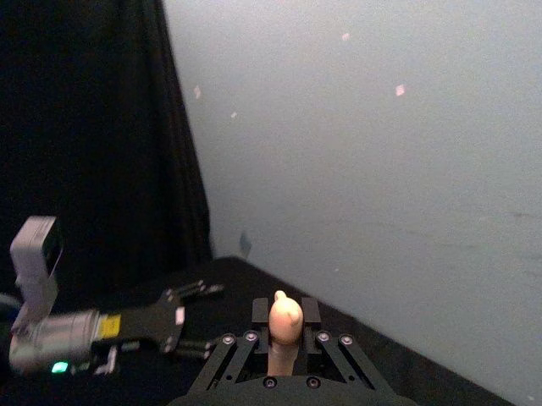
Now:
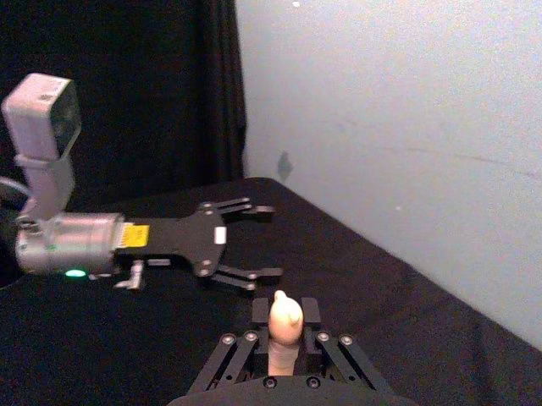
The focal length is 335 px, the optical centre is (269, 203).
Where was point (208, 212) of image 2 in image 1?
[170, 298]
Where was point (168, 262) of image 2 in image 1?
[137, 345]
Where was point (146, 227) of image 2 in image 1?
[118, 318]
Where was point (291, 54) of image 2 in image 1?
[236, 152]
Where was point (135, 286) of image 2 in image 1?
[111, 369]
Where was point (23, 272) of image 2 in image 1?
[11, 375]
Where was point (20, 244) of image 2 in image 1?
[13, 349]
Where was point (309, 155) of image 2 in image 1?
[263, 232]
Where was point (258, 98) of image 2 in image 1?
[215, 188]
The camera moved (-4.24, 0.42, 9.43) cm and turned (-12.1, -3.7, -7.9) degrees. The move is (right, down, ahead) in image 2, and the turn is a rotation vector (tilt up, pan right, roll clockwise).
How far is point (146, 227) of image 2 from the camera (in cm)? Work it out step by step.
Match in image 1: (118, 318)
Lens distortion: small
Without the rotation = (118, 318) rotated by (12.1, 3.7, 7.9) degrees = (140, 223)
Shift in x = 140 - 146 = -6 px, too small to triangulate
Depth by eye: about 30.7 cm
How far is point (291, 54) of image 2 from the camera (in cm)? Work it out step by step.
Match in image 1: (236, 152)
Lens distortion: small
Without the rotation = (236, 152) rotated by (12.1, 3.7, 7.9) degrees = (269, 74)
Shift in x = 269 - 291 = -22 px
Pixels from centre = 269 - 269 = 0 px
Depth = (focal length * move right - pixels from centre * move ahead) / shift = (335 * (-4.24) - 0 * 9.43) / (-22) = (-1420.4 - 0) / (-22) = -1420.4 / (-22) = 64.6 cm
